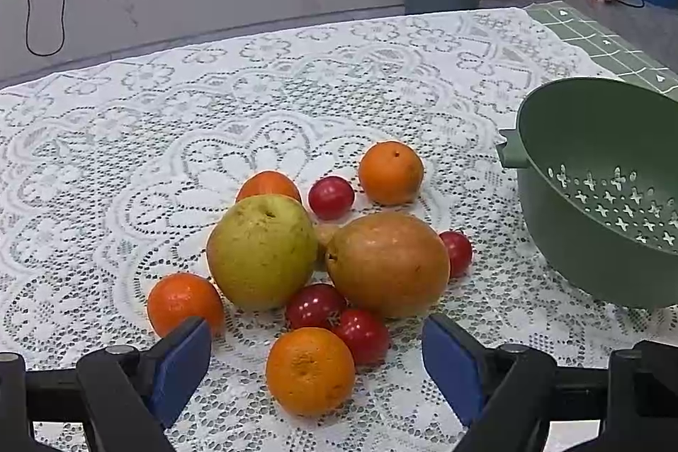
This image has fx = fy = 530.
With col = 1 - int(2 * x / width), which index would the empty green colander get, column 1 or column 0?
=> column 0
Reading this photo right to left, which comes first, the reddish pear seen at (x=390, y=264) or the green pear seen at (x=262, y=252)?
=> the reddish pear
Between the empty green colander and the reddish pear seen at (x=390, y=264), which would min() with key set to pixel x return, the empty green colander or the reddish pear seen at (x=390, y=264)?
=> the reddish pear
Using top-left origin pixel coordinates, which of the reddish pear seen at (x=390, y=264) or the empty green colander has the minimum vertical coordinate?
=> the empty green colander
With the reddish pear seen at (x=390, y=264) in the right hand and the empty green colander in the left, each pinched across its width, which hand has the smaller gap between its fingers, left arm or right arm?
=> right arm
Sweeping your gaze down the frame from its upper edge, which would you notice first, the reddish pear seen at (x=390, y=264) or the empty green colander?
=> the empty green colander
